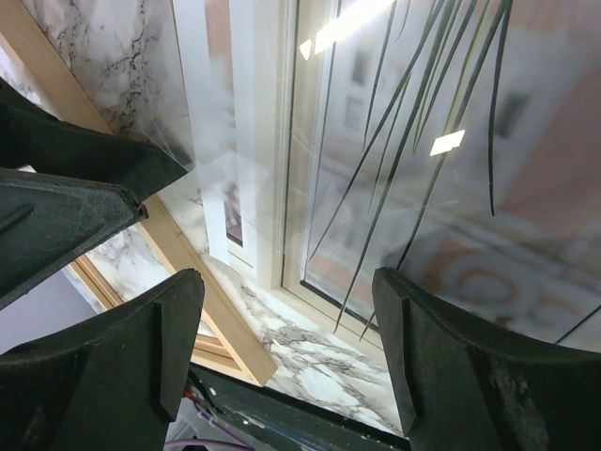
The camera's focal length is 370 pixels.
Of pixel x=454, y=27 and pixel x=317, y=39, which lies nearer to the camera? Answer: Pixel x=454, y=27
Of pixel x=421, y=93 and pixel x=247, y=23, which lies nearer to the camera? Answer: Pixel x=421, y=93
Of pixel x=239, y=231 and pixel x=214, y=140, which lies nearer to the camera? Answer: Pixel x=214, y=140
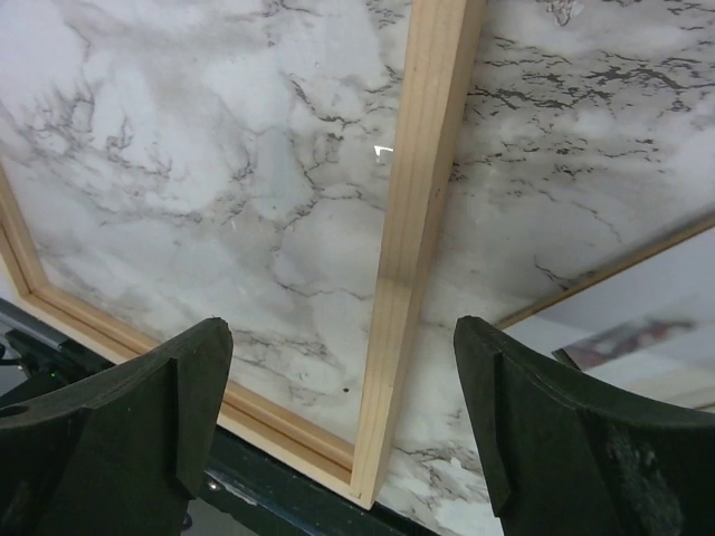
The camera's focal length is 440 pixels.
Of pixel x=606, y=393 and pixel x=277, y=38, which lies nearer to the camera? Answer: Pixel x=606, y=393
Of pixel x=30, y=363 and pixel x=336, y=232, which lies nearer to the camera? Answer: Pixel x=336, y=232
Of pixel x=582, y=467 and pixel x=29, y=354, which lies nearer to the camera? Answer: Pixel x=582, y=467
